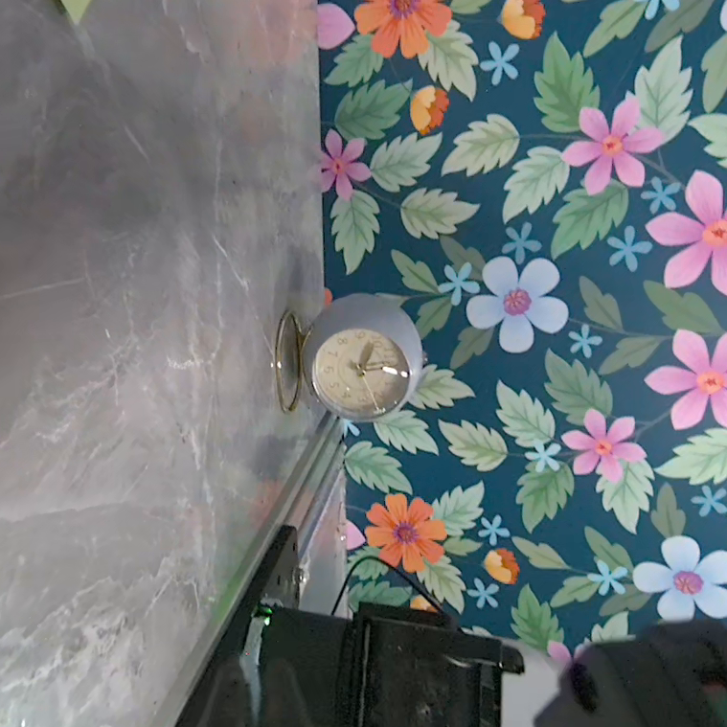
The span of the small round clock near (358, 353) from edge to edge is 0.084 metres.
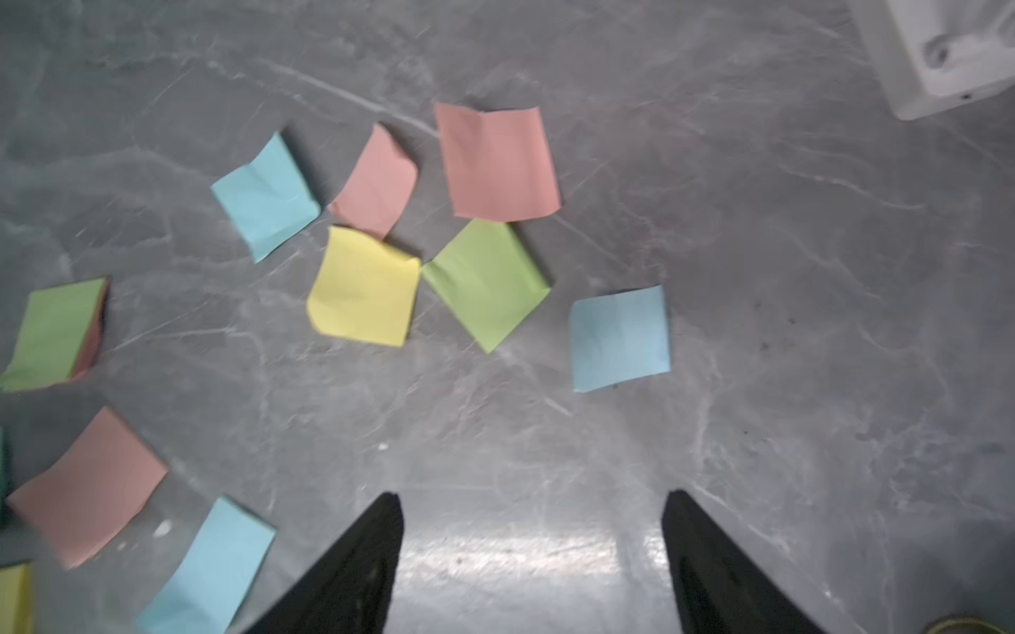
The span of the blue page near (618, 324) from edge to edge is 0.062 metres.
